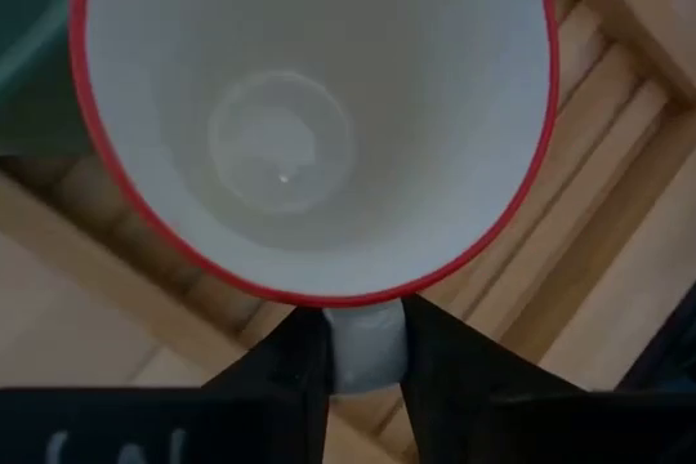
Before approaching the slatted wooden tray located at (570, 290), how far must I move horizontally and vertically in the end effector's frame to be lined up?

Right by 100 mm, down by 33 mm

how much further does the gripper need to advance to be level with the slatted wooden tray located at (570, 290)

73 mm

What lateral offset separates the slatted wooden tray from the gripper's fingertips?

Right by 100 mm

